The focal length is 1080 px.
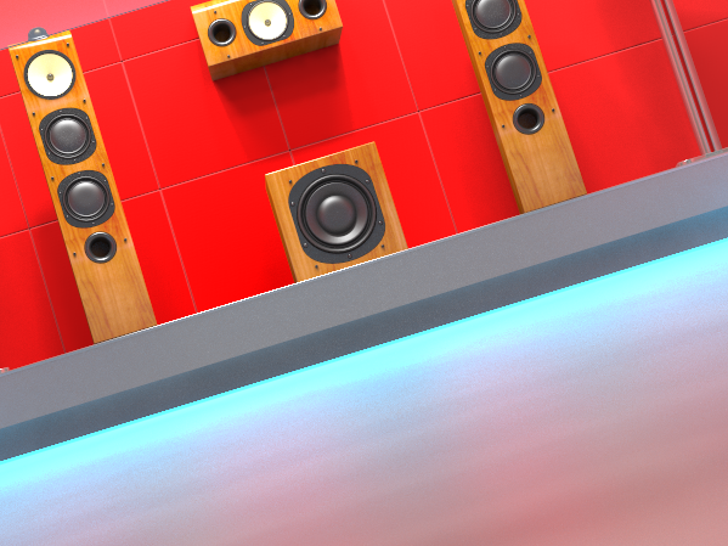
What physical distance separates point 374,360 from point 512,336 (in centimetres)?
59

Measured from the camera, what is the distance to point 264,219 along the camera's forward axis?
394 centimetres

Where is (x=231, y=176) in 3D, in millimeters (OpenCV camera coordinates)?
(-488, -354, 3938)

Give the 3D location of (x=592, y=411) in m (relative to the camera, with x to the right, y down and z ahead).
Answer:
(0.21, 0.13, 1.03)

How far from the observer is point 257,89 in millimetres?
3961

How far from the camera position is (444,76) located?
4021 mm

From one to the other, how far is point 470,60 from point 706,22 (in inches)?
39.7

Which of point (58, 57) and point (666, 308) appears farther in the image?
point (58, 57)

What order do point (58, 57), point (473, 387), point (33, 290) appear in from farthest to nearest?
1. point (33, 290)
2. point (58, 57)
3. point (473, 387)

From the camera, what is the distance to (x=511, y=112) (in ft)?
11.5

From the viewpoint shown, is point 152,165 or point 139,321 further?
point 152,165

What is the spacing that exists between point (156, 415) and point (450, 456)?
2321mm

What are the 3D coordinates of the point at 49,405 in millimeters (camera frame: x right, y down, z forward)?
(-911, 384, 3077)

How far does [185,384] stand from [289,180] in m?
0.71

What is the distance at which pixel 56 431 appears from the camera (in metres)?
3.27

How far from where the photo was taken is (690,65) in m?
3.57

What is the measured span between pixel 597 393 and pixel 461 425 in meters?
0.15

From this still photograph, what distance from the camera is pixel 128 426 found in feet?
10.1

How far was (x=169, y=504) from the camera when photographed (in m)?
1.24

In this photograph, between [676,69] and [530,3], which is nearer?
[676,69]

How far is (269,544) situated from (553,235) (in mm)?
2469

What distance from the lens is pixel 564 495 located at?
73cm

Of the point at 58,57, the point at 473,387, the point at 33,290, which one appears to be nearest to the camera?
the point at 473,387
